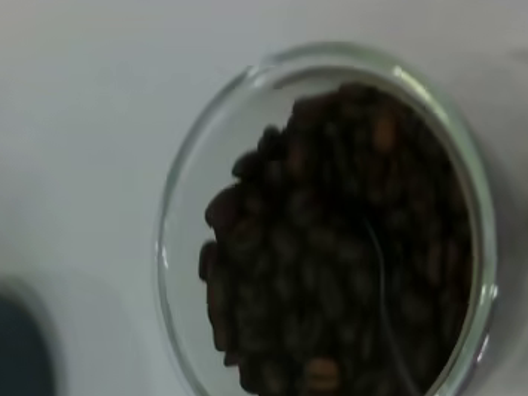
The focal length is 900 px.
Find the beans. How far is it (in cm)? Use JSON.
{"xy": [342, 255], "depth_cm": 20.0}
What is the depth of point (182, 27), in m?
0.321
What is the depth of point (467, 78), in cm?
24.6
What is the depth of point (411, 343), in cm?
19.6
